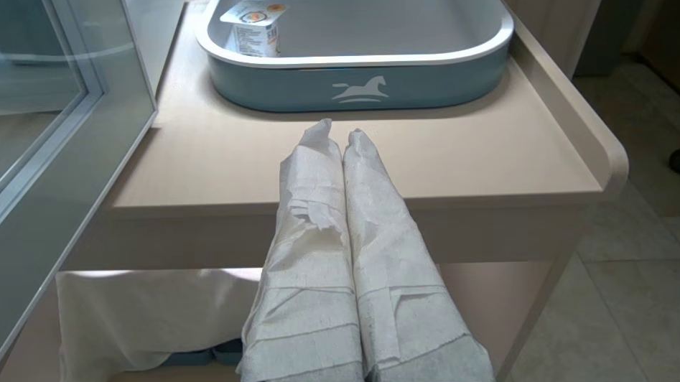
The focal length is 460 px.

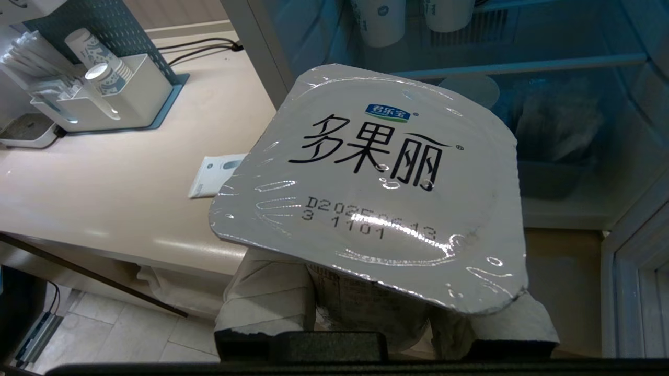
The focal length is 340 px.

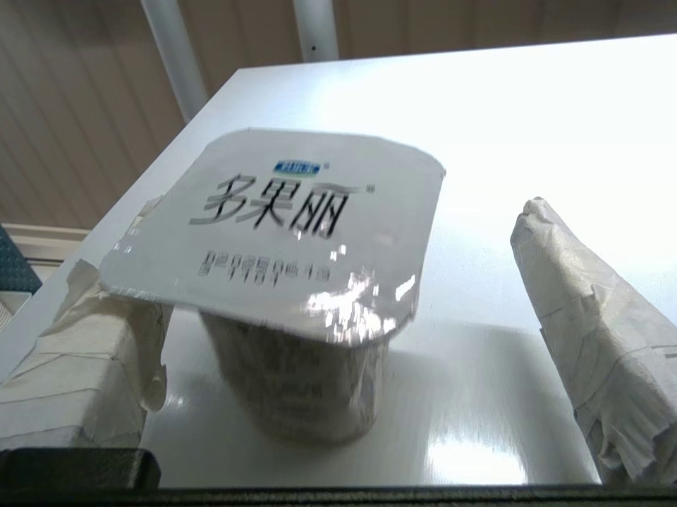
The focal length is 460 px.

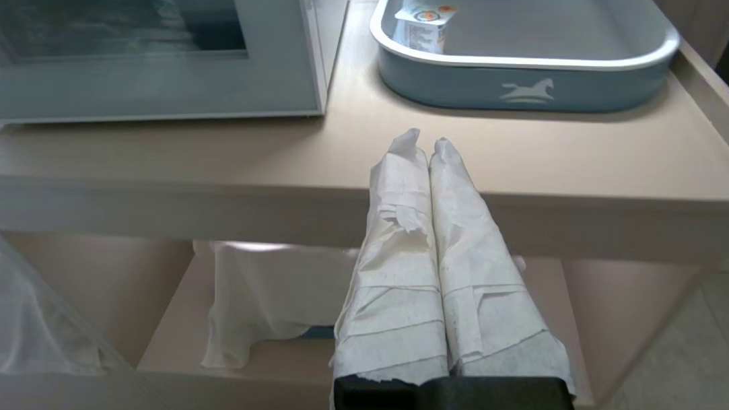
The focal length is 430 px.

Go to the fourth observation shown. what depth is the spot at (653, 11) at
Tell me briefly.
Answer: 508 mm, roughly.
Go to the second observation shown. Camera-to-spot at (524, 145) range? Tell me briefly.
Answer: Somewhere near 378 mm.
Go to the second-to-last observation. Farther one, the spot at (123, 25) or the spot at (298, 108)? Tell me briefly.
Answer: The spot at (123, 25) is more distant.
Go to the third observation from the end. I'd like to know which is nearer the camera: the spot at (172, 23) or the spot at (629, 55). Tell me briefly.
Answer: It's the spot at (629, 55).
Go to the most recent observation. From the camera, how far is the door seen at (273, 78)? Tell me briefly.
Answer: 445 mm, roughly.
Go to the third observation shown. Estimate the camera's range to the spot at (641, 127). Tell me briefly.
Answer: I'd say 222 mm.
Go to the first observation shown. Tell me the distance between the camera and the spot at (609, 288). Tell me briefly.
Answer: Close to 1400 mm.
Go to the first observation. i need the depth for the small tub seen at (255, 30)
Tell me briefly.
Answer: Looks like 508 mm.
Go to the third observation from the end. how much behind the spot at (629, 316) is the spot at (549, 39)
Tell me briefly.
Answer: The spot at (549, 39) sits 99 mm further back.
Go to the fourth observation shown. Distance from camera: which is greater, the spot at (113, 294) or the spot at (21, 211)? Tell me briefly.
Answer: The spot at (113, 294), it's more distant.
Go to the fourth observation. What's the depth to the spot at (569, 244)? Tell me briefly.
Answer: 429 mm, roughly.
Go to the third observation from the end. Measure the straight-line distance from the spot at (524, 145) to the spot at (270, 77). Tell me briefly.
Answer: My estimate is 283 mm.
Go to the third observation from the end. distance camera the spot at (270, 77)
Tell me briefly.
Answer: 306 mm from the camera.
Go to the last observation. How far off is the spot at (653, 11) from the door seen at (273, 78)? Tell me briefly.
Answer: It comes to 463 mm.
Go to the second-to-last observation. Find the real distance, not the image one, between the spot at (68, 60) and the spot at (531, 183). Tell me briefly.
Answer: Straight line: 803 mm.
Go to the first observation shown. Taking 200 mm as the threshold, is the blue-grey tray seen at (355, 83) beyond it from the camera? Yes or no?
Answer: yes
